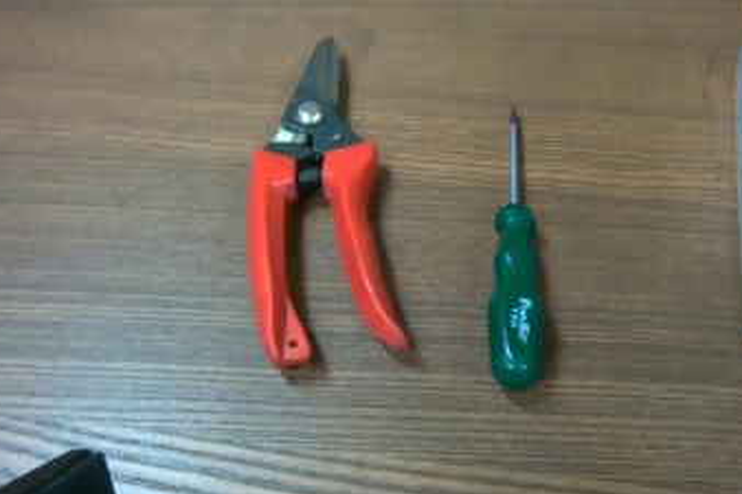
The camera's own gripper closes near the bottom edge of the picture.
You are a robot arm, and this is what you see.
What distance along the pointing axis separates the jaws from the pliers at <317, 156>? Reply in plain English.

Roughly 20.1 cm ahead of the tips.

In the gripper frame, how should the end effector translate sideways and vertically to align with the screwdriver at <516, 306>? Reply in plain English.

It's 2.0 cm to the right and 5.2 cm down in the gripper's frame.

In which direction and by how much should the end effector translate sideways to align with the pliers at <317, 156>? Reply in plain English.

It comes to 5.6 cm to the left.

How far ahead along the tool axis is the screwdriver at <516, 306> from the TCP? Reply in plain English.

Close to 12.9 cm.

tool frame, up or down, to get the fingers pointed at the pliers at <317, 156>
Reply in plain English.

To aim directly at the pliers at <317, 156>, the end effector must shift, in its own frame, down.

